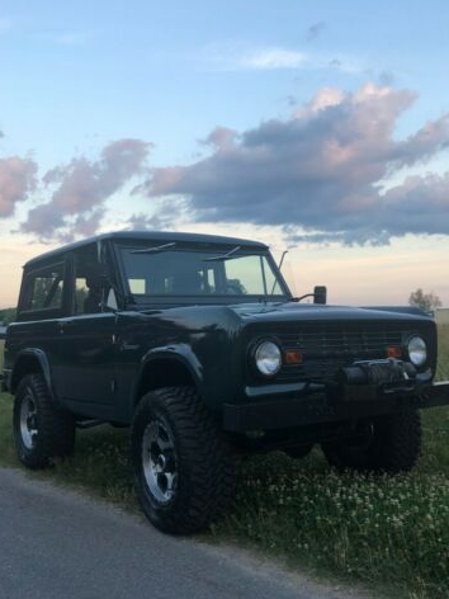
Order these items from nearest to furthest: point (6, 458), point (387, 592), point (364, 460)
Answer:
point (387, 592), point (364, 460), point (6, 458)

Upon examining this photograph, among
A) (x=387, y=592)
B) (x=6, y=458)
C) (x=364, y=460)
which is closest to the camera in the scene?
(x=387, y=592)

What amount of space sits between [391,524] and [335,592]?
0.63 metres

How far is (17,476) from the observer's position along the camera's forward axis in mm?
7087

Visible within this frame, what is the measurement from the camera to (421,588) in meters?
3.84

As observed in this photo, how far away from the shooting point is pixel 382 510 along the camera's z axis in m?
4.65

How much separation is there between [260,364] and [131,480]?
2.27 metres

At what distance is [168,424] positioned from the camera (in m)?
4.90

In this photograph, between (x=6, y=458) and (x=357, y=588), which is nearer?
(x=357, y=588)

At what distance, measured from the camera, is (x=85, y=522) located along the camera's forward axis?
536 cm

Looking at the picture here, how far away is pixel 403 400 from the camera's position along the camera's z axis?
5027 millimetres

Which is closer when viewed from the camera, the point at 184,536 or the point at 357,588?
the point at 357,588

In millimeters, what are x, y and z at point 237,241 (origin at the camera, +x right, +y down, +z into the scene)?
(122, -526, 6858)

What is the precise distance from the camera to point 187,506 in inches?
188

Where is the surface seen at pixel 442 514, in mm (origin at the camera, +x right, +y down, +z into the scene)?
(1287, 1272, 4441)

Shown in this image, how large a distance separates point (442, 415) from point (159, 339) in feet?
12.7

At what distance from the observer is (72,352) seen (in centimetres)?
648

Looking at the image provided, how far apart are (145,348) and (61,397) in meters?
1.78

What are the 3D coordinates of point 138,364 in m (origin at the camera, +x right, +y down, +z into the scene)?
(-0.61, 0.47, 5.41)

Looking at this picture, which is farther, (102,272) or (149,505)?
(102,272)

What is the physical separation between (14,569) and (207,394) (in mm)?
1511

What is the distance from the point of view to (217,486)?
477 centimetres

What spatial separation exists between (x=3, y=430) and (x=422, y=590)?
22.2ft
